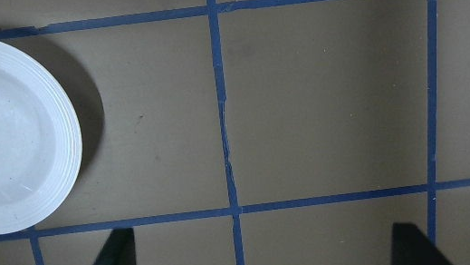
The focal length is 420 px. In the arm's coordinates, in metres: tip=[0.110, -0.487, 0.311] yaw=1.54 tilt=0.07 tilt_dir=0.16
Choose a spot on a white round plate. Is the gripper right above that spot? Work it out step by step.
White round plate: at (11, 142)
Going straight down, the gripper lands at: (237, 88)
Offset right in the picture ≈ -0.254 m
Offset up in the picture ≈ -0.056 m
Picture right, in the arm's axes = (cos(yaw), sin(yaw)) = (cos(1.54), sin(1.54)) = (0.031, 1.000)
Picture up, in the arm's axes = (-sin(yaw), cos(yaw)) = (-1.000, 0.031)
Move = offset right × picture right + offset up × picture up = -0.254 × (0.031, 1.000) + (-0.056) × (-1.000, 0.031) = (0.048, -0.256) m
Goal = tip + move = (0.110, -0.487) + (0.048, -0.256) = (0.158, -0.743) m
Distance to move = √(0.048² + (-0.256)²) = 0.260 m
Lined up (within 0.02 m)? 0.260 ≥ 0.02, so no
